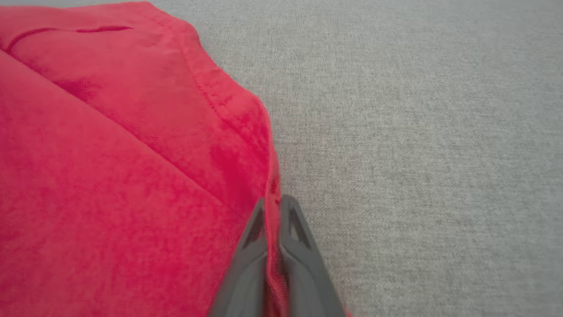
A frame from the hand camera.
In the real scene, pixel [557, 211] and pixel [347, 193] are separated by 8.3 centimetres, point to point.
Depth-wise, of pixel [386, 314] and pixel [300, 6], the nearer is pixel [386, 314].
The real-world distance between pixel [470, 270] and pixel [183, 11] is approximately 24.0 centimetres.
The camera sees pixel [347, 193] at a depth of 11.3 centimetres.
